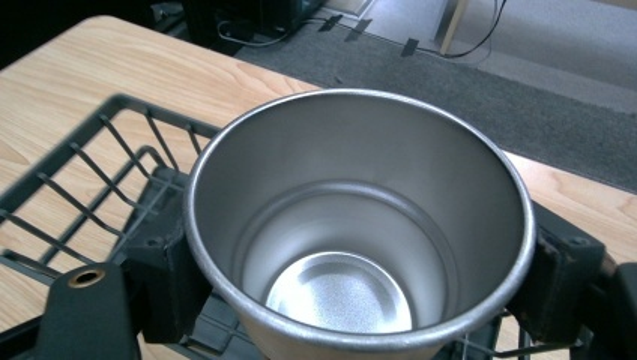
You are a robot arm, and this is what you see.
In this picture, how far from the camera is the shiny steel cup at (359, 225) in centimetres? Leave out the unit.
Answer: 11.6
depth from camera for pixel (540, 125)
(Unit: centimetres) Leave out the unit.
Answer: 118.7
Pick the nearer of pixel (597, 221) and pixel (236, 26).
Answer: pixel (597, 221)
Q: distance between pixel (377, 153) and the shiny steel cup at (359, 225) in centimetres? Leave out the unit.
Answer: 3.0
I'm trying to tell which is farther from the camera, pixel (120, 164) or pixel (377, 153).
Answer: pixel (120, 164)
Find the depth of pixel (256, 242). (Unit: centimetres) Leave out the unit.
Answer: 10.0
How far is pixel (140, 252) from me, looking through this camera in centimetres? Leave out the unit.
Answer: 6.3
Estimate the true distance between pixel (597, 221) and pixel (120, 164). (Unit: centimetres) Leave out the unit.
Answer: 38.3
